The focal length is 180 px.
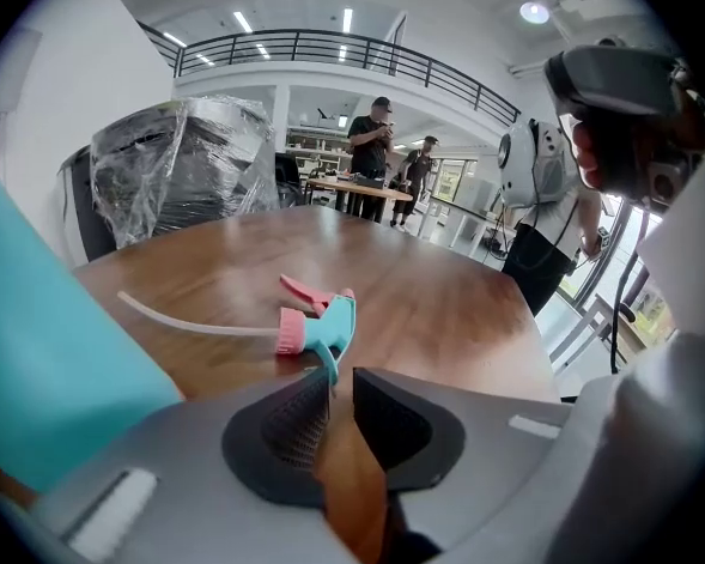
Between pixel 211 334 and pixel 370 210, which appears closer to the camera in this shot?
pixel 211 334

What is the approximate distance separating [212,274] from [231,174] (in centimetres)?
39.7

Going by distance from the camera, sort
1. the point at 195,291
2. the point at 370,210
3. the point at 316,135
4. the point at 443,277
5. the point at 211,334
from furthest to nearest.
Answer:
the point at 316,135
the point at 370,210
the point at 443,277
the point at 195,291
the point at 211,334

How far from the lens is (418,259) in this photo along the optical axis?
1.015ft

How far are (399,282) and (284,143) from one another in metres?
3.551

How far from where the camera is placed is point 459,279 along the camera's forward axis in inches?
10.78

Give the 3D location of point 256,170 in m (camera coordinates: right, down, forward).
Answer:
(-0.301, -0.357, 0.476)

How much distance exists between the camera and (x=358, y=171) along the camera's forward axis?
1.870 m

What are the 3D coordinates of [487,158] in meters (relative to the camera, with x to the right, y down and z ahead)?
(3.369, -2.998, 3.376)

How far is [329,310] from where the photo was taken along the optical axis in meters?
0.129

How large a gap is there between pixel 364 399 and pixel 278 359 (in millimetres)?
63

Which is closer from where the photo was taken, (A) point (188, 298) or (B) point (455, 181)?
(A) point (188, 298)

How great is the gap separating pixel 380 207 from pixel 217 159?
1473 millimetres

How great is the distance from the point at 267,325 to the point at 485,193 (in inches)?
201.45

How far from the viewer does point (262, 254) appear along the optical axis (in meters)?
0.226

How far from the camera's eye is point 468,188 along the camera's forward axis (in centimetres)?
391.2

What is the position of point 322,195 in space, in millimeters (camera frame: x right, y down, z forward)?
(-627, -1854, 3617)

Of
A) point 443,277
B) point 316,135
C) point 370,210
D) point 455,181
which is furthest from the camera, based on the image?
point 455,181

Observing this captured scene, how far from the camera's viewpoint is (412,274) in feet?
0.839

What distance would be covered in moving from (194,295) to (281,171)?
4.491 feet

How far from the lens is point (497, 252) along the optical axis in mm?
3328

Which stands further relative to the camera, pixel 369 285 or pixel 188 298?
pixel 369 285

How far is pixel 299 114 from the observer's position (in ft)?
8.938
